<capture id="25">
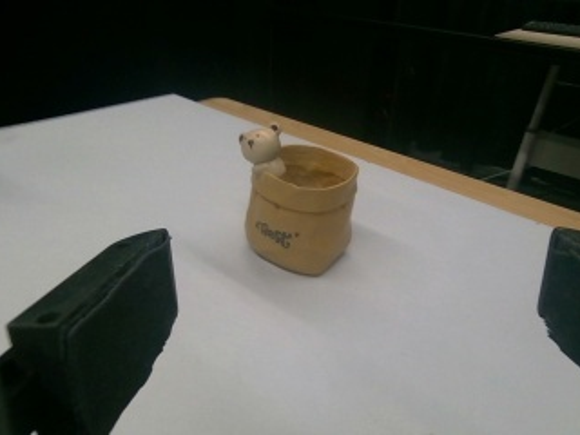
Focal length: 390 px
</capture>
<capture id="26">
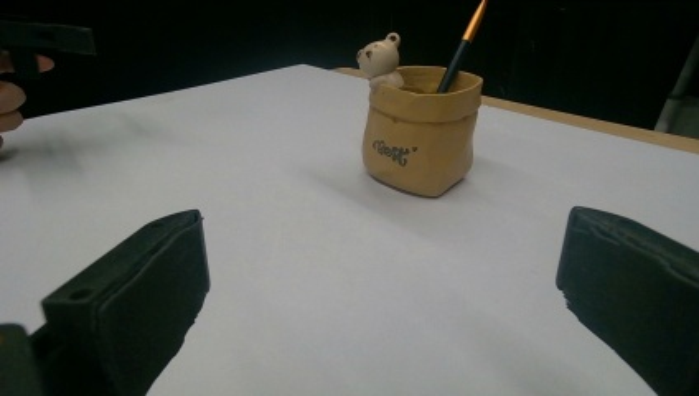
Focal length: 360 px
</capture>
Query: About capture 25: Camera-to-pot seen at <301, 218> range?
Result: Around 0.272 m
